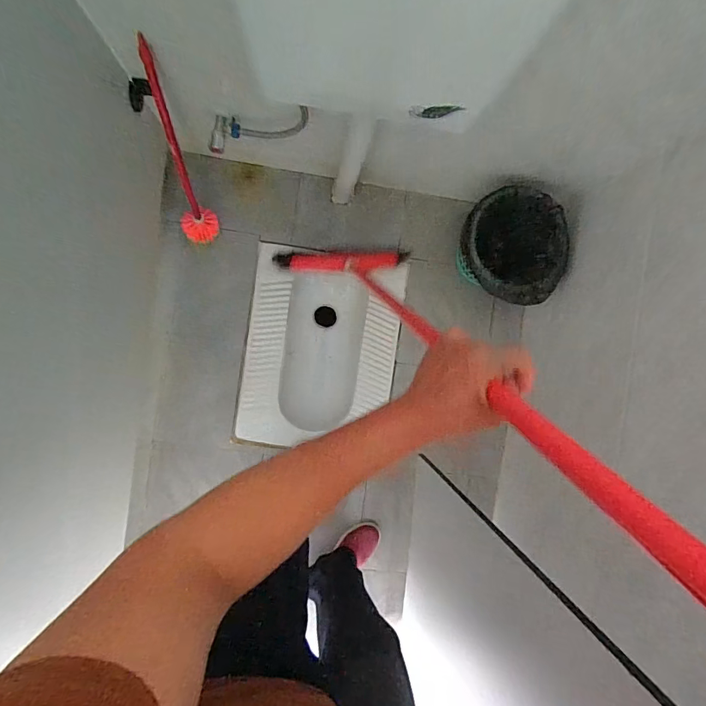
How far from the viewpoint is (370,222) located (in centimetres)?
122.6

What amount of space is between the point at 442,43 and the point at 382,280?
1.935 ft

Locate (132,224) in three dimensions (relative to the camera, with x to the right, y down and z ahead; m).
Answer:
(-0.519, -0.302, 0.996)

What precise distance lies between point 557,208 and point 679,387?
524mm

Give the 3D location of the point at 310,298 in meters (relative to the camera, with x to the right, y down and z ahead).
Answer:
(-0.141, -0.182, 1.407)

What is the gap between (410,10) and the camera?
3.112ft

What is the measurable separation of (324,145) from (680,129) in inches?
30.05

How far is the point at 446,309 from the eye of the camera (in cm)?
130.0

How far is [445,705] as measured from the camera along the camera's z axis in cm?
104.6

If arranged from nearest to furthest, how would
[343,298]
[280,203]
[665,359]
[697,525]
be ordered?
[697,525]
[665,359]
[280,203]
[343,298]

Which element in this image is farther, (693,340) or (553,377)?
(553,377)

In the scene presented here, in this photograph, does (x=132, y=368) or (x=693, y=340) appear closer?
(x=693, y=340)

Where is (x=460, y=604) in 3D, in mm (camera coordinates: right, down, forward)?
(281, 656, 1104)

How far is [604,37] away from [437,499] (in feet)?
3.676

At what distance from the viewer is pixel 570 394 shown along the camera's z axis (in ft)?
3.376

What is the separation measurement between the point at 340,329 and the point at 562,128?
83.4 centimetres

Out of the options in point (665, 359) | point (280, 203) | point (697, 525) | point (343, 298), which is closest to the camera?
point (697, 525)

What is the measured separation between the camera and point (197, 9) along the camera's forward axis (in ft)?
2.786

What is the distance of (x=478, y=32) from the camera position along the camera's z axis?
0.953m

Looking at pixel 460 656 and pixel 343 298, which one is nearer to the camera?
pixel 460 656

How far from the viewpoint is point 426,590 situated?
1158 mm

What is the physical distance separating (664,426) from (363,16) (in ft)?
3.494

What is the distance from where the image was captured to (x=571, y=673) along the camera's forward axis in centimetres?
89.6
